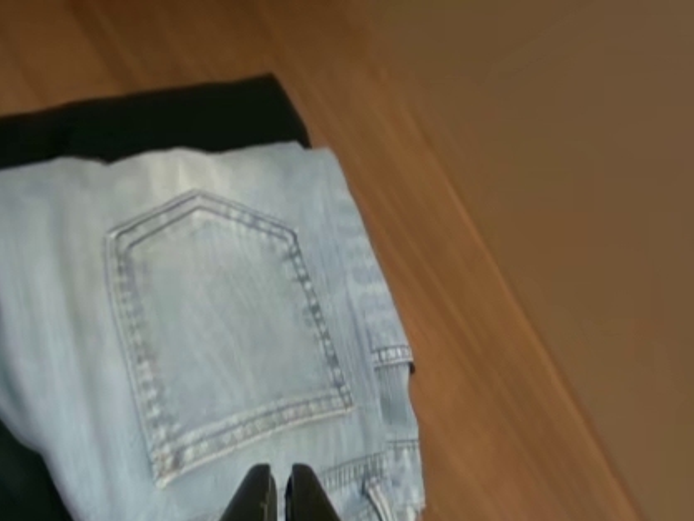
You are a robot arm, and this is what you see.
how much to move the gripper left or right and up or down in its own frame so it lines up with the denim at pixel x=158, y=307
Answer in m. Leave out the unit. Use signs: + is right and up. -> [-0.060, -0.043]
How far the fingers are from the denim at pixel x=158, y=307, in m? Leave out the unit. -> 0.172
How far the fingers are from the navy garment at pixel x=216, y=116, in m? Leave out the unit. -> 0.313
